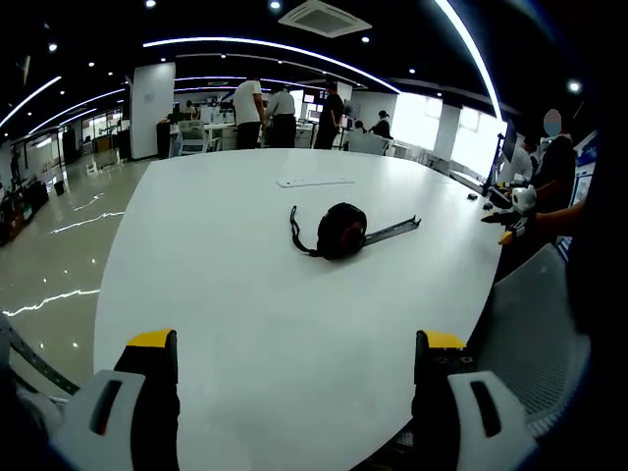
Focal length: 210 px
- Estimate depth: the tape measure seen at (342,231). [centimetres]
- approx. 31.5 centimeters
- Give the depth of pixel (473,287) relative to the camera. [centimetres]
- approx. 31.8 centimeters
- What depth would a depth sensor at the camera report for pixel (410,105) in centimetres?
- approx. 495.1 centimeters
